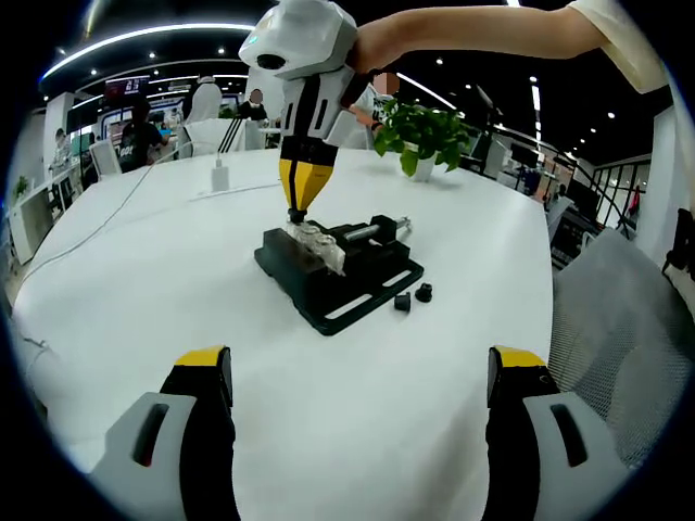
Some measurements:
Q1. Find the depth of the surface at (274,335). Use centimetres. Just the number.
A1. 15.9

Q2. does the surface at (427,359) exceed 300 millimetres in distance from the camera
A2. no

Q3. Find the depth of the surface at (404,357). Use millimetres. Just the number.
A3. 161

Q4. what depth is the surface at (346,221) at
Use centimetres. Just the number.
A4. 36.2

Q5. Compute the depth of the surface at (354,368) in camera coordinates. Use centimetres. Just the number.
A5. 14.8

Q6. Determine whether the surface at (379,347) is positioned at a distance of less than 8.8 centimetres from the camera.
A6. no

